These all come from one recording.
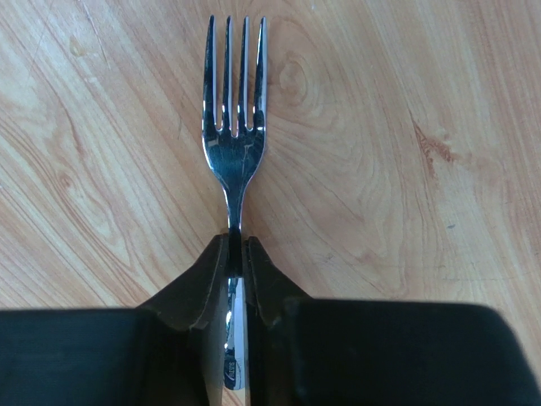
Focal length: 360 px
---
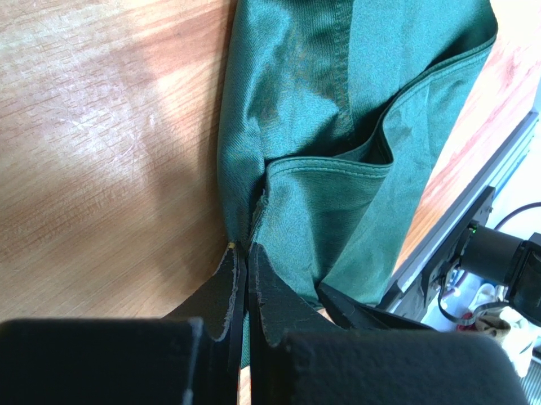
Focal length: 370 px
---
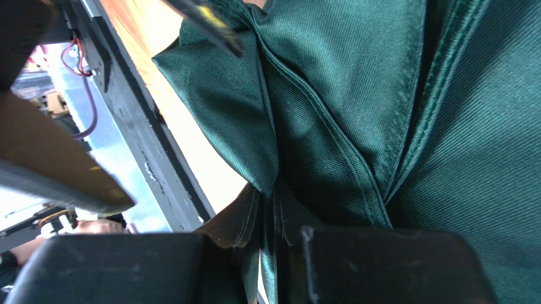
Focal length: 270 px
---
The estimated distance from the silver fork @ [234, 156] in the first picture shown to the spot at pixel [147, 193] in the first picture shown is 4 cm.
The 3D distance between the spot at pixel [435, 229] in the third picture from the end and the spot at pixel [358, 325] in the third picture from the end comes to 15 cm.
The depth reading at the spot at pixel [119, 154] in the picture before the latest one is 12 cm.
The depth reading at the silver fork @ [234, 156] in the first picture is 13 cm.
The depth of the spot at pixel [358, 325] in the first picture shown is 3 cm.
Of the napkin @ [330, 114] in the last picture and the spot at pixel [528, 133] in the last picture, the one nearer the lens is the spot at pixel [528, 133] in the last picture.
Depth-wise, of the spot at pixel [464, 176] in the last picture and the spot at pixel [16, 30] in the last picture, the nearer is the spot at pixel [464, 176] in the last picture.
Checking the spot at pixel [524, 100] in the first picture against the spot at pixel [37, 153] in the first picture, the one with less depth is the spot at pixel [37, 153] in the first picture.
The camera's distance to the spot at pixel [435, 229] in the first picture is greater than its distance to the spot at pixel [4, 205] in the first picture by 3 cm.
